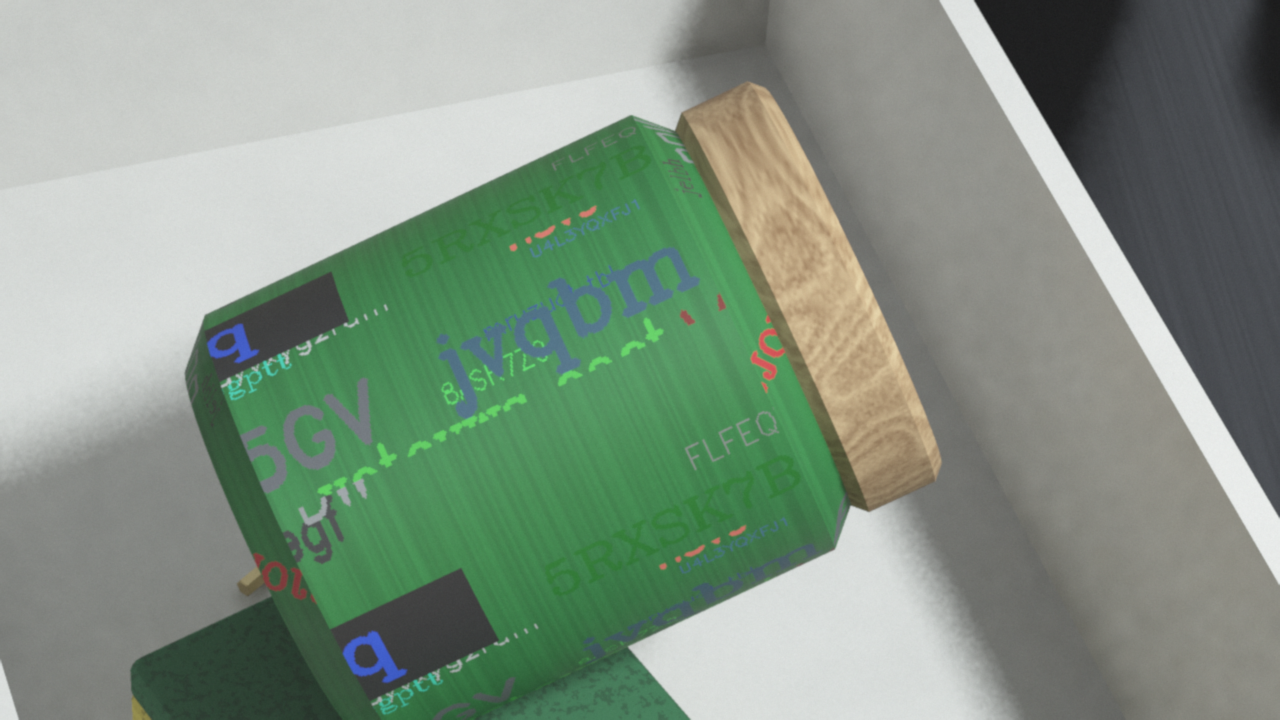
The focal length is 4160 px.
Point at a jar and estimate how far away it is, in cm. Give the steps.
Position in the image: (557, 412)
Edge pixels: (253, 556), (861, 272)
Size in the image = √((861 - 253)² + (556 - 272)²) = 671 px
True size ≈ 9.6 cm
Distance = focal length × true size / size in the image = 4160 × 9.6 / 671 = 59.5 cm
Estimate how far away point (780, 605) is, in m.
0.719
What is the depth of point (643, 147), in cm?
60.9
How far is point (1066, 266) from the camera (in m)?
0.690
